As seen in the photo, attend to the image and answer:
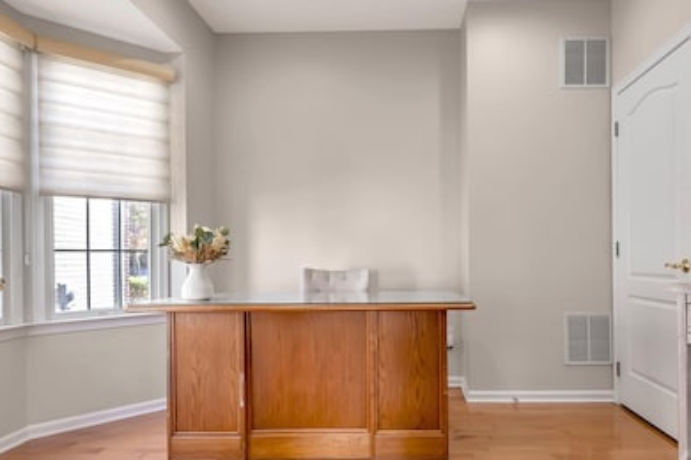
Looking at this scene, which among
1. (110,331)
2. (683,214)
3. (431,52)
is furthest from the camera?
(431,52)

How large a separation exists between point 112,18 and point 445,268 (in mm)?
2784

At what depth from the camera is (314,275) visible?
3.76m

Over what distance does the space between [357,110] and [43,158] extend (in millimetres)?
2159

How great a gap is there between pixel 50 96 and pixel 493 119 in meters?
2.77

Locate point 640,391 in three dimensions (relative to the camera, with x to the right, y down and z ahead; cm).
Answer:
(179, 98, 325)

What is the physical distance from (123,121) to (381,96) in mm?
1862

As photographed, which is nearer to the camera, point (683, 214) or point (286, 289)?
point (683, 214)

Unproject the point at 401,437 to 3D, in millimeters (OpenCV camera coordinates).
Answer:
(278, 1020, 2684)

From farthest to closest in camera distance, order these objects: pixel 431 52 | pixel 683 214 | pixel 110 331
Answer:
pixel 431 52 > pixel 110 331 > pixel 683 214

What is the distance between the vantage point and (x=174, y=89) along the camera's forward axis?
3.96 metres

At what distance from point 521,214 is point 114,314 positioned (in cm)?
275

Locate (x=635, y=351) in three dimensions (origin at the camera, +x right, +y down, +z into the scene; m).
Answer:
(1.79, 0.75, 3.32)

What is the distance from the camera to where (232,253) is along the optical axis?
4402 mm

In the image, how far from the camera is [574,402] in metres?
3.61

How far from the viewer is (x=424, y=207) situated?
4.32m

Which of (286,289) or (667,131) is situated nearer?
(667,131)

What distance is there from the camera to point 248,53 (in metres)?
4.46

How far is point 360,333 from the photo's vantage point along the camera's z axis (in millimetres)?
2743

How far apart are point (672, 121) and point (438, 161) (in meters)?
1.75

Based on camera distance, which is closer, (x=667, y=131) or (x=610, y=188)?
(x=667, y=131)

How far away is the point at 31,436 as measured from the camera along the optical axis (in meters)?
3.22

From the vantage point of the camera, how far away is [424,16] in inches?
162
